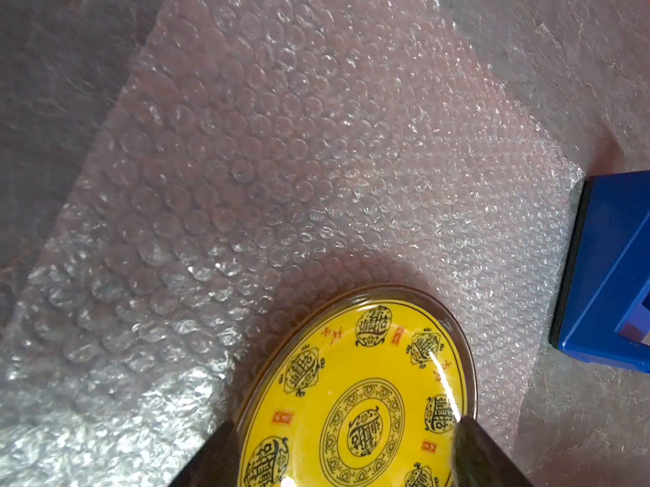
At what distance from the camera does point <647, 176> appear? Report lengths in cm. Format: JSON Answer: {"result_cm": 24.5}
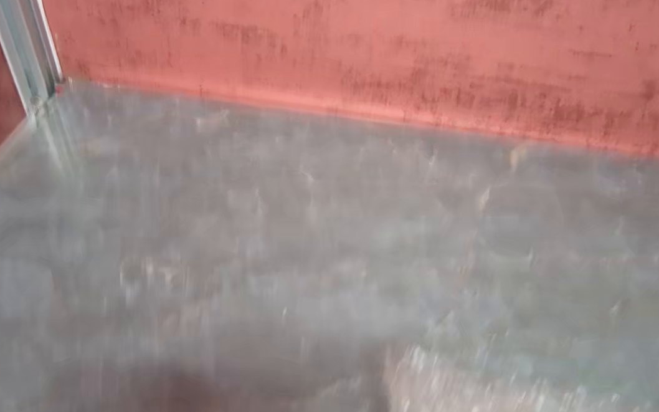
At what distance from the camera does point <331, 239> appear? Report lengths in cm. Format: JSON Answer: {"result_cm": 30.4}
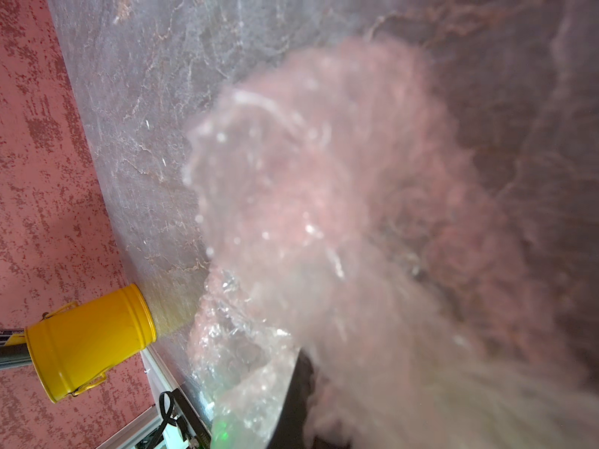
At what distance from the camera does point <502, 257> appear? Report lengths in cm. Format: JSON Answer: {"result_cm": 6.1}
